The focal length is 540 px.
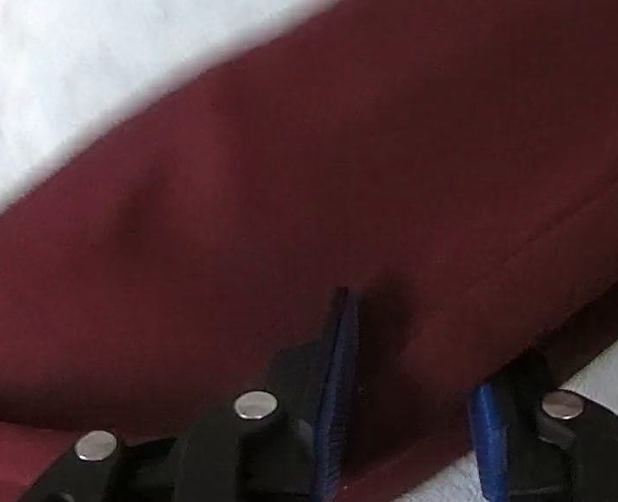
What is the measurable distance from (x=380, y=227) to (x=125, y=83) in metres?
0.165

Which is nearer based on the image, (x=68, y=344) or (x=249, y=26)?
(x=68, y=344)

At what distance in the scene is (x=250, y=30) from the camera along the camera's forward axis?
217 millimetres

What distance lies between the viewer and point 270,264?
152mm

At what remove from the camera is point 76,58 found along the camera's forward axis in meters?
0.274

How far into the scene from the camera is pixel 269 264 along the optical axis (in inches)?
5.99

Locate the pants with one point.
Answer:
[408,142]

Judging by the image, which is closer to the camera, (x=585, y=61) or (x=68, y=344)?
(x=585, y=61)

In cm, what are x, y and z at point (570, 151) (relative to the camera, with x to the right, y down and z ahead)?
(6.8, -2.5, 12.5)

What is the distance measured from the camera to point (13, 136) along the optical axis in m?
0.272

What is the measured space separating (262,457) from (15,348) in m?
0.148

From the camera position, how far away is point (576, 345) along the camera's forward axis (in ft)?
0.401

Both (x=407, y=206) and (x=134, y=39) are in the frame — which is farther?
(x=134, y=39)

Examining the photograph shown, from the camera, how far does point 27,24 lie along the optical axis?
324 millimetres

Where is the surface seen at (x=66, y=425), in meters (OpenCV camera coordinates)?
(-0.087, 0.063, 0.168)

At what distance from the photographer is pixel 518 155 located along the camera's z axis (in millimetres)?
132

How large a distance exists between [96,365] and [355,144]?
0.110 meters

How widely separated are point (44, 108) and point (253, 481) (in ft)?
0.863
